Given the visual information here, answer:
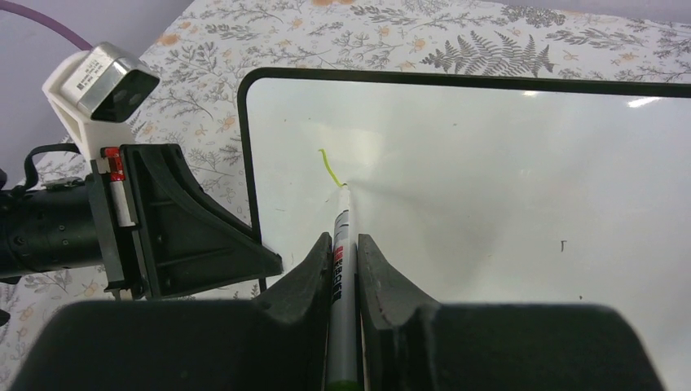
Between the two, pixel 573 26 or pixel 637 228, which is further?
pixel 573 26

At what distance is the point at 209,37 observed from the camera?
21.76 inches

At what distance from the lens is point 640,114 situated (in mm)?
176

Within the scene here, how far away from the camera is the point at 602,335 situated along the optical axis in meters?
0.032

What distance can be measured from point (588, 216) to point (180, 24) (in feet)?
2.108

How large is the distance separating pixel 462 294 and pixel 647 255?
107mm

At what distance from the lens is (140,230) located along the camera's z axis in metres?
0.216

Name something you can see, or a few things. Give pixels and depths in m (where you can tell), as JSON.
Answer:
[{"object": "whiteboard", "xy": [505, 187], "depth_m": 0.200}, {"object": "marker", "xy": [342, 220]}]

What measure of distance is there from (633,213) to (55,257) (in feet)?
1.133

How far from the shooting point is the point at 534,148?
0.622ft

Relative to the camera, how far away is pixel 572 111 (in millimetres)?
180

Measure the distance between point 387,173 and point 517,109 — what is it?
0.253ft

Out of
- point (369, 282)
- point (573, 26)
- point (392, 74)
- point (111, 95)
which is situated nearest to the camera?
point (369, 282)

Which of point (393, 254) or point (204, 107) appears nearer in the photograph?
point (393, 254)

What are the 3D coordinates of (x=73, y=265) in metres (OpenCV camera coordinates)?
(-0.178, 0.043, 0.226)

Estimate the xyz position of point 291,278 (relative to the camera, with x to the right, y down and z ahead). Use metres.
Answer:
(-0.016, 0.022, 0.095)

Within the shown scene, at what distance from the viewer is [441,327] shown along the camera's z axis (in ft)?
0.109

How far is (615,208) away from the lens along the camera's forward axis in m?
0.197
